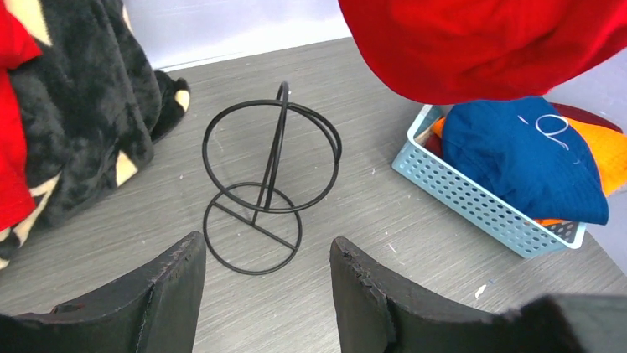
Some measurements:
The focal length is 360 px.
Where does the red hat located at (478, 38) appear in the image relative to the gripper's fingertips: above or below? Above
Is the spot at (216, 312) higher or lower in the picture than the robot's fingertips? Lower
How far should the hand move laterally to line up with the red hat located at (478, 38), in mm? Right by 123 millimeters
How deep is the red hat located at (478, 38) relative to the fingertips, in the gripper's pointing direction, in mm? 123 millimeters
